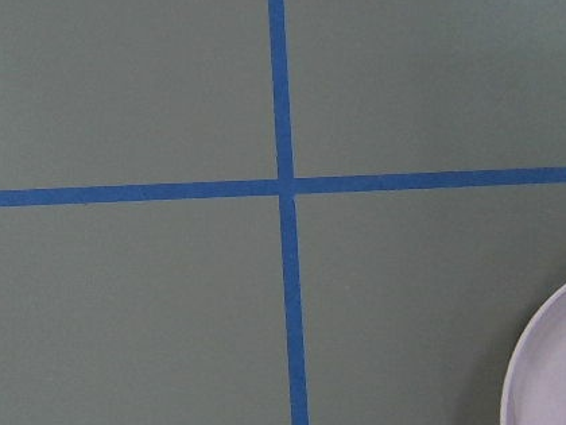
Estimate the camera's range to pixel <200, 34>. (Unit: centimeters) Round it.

41 cm

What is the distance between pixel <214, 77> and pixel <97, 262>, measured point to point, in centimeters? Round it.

14 cm

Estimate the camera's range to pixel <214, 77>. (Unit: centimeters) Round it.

40 cm

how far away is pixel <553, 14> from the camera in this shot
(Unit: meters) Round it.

0.43 m

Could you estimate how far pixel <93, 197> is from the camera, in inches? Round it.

15 in

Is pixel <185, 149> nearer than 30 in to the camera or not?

yes

